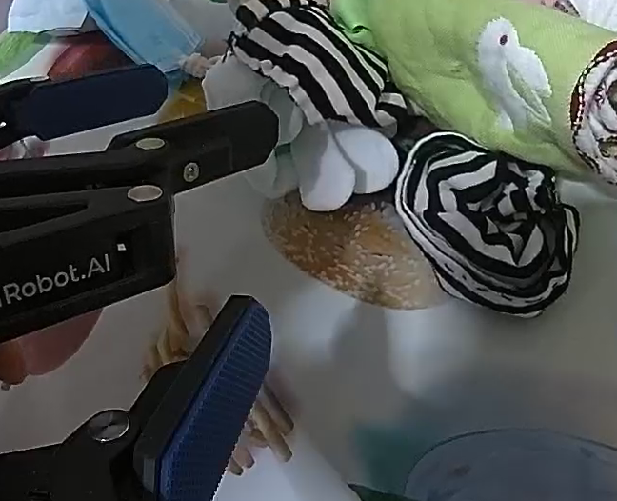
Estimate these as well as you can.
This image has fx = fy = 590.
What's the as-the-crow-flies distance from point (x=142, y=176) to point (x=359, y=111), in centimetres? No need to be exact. About 9 cm
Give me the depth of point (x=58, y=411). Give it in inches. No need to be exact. About 8 in
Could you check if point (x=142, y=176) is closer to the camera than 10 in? Yes
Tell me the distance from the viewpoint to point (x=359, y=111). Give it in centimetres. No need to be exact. About 20 cm
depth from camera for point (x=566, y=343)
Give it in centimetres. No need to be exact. About 17 cm
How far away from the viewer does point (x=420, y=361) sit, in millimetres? About 183 mm
